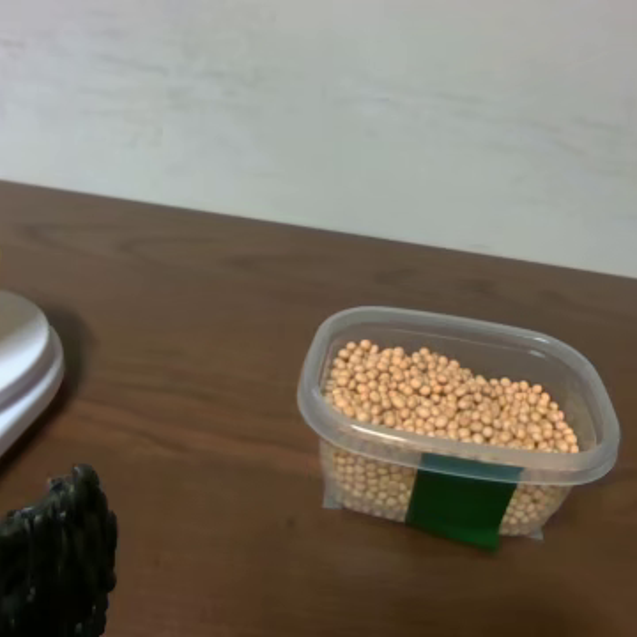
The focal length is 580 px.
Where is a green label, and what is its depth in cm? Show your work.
Location: (457, 505)
Endpoints: (414, 483), (504, 508)
Size in pixels = sqrt((504 - 414)^2 + (508 - 483)^2) = 93 px
Real size: about 4.6 cm
Distance from the camera = focal length * real size / size in pixels = 580 * 4.6 / 93 = 28.7 cm
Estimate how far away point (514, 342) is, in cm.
34.6
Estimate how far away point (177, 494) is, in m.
0.30
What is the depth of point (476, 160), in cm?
58.1
